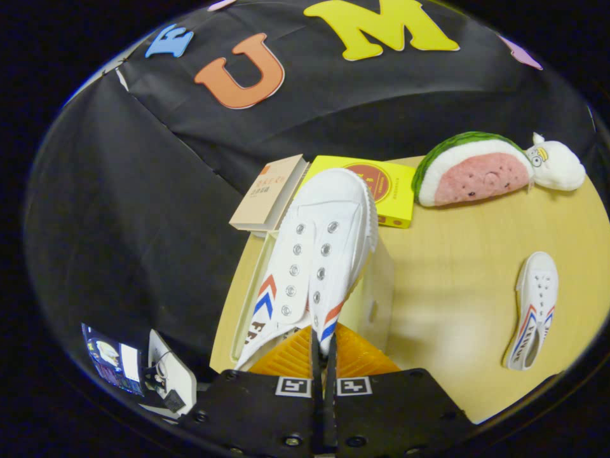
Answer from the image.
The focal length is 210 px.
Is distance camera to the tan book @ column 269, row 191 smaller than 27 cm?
no
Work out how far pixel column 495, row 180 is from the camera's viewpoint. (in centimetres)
25.3
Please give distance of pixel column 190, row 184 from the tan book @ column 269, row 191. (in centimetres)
53.7
